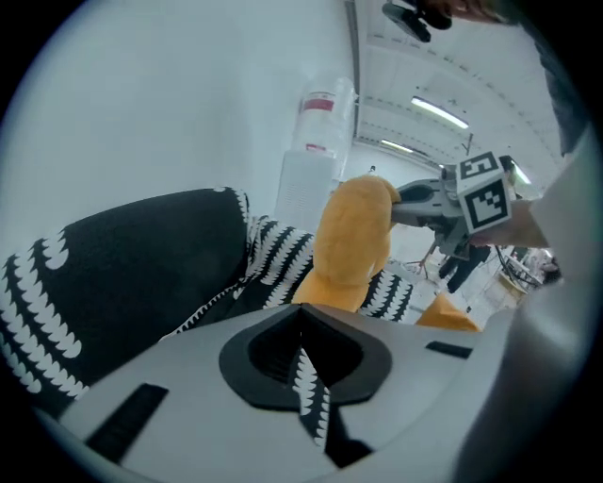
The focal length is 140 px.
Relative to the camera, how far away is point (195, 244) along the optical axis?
0.934 feet

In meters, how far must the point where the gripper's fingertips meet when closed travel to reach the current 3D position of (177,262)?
0.299

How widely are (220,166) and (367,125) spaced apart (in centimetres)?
532.7

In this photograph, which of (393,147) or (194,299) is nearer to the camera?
(194,299)

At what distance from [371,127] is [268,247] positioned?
214.03 inches

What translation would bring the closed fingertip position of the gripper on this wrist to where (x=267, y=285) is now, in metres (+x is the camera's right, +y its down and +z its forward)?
(-0.113, 0.102, 0.320)

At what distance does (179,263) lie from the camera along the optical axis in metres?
0.247

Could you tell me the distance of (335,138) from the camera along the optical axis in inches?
25.80

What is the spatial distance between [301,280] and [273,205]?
19.54 inches

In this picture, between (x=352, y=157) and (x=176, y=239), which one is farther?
(x=352, y=157)

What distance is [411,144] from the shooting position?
3.544m

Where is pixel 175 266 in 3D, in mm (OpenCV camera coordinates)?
(-262, 64, 239)

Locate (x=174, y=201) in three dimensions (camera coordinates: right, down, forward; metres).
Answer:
(-0.273, -0.076, 0.245)

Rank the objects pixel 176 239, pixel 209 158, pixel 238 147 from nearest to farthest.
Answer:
1. pixel 176 239
2. pixel 209 158
3. pixel 238 147

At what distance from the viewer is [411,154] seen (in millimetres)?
3944

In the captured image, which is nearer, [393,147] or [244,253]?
[244,253]

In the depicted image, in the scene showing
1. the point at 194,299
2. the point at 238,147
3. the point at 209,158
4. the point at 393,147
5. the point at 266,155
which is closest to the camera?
the point at 194,299

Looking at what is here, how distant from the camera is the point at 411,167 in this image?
420.1cm

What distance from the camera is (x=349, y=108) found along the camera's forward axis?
597mm

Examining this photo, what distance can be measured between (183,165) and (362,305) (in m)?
0.588

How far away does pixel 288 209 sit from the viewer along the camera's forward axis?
0.784 m

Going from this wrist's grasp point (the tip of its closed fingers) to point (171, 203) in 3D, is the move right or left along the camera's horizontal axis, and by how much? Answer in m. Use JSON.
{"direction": "left", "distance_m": 0.283}

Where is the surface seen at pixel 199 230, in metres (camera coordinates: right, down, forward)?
(-0.237, -0.013, 0.293)

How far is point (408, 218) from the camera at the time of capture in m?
0.172

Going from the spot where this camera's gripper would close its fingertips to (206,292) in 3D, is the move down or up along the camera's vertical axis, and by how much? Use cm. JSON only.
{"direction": "down", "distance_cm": 9.3}

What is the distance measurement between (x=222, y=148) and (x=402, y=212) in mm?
468

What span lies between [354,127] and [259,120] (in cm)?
507.7
